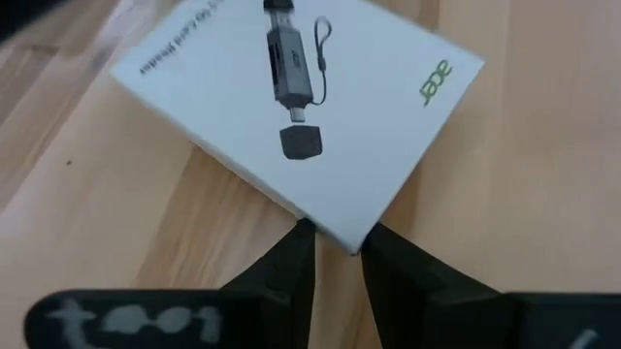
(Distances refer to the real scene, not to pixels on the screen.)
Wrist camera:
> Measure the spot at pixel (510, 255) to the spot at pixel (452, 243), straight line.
approx. 2.2 centimeters
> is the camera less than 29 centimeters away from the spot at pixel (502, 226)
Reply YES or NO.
YES
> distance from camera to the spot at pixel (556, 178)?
approx. 13.3 centimeters
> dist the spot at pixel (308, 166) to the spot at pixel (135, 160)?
approx. 11.3 centimeters
